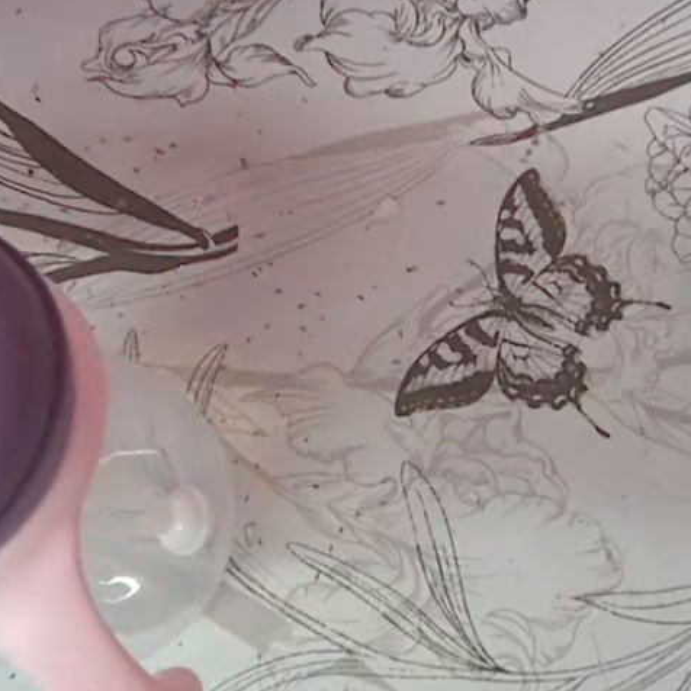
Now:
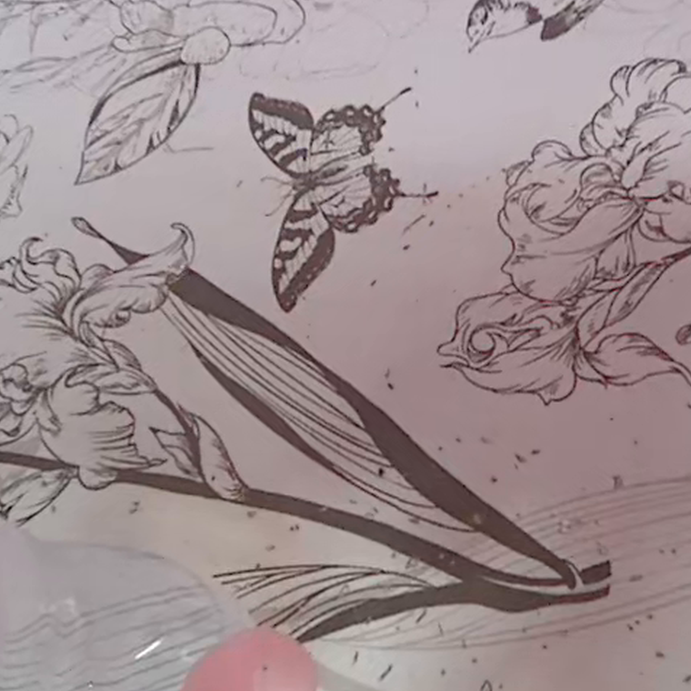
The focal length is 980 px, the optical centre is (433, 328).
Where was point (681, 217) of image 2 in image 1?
out of view
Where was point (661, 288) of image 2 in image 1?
[282, 7]
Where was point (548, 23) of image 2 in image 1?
out of view
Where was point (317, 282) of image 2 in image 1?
out of view
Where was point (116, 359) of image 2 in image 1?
out of view
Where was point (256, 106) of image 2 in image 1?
out of view
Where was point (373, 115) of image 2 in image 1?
out of view
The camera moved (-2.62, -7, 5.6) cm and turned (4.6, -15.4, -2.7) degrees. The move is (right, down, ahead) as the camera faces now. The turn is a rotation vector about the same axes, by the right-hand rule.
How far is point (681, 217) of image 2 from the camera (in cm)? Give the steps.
In image 1: out of view, so can't triangulate
Depth ≈ 32.6 cm
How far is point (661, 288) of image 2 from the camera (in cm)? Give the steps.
In image 1: (282, 7)
Lens distortion: small, but non-square pixels can throw off triangulation
Depth ≈ 31.8 cm
